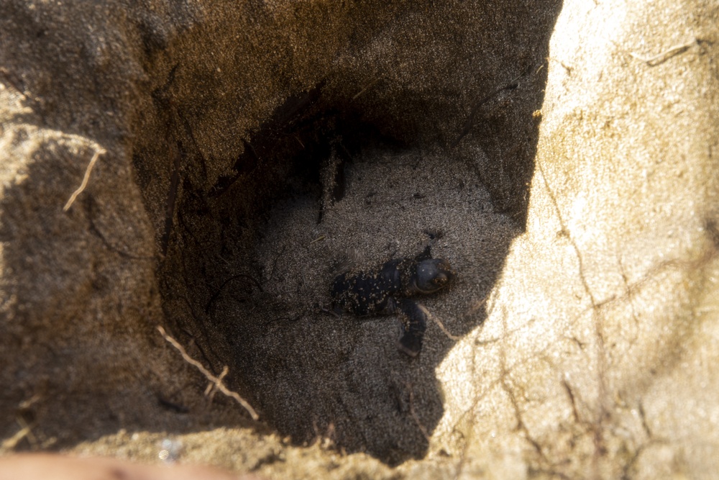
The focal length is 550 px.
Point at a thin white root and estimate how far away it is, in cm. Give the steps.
Pixel: (209, 376)
Opposite edges: (157, 329), (258, 418)
Size in the image = √((258 - 157)² + (418 - 329)²) = 135 px
Physical size ≈ 5.0 cm
Distance = focal length · physical size / size in the image = 550 · 5.0 / 135 = 20.4 cm
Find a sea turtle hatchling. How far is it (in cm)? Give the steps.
Pixel: (395, 293)
Opposite edges: (333, 299), (455, 277)
Size in the image = √((455 - 333)² + (299 - 277)²) = 124 px
Physical size ≈ 5.9 cm
Distance = focal length · physical size / size in the image = 550 · 5.9 / 124 = 26.2 cm
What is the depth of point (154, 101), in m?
0.237
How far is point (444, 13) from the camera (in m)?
0.276
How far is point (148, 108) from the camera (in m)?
0.233
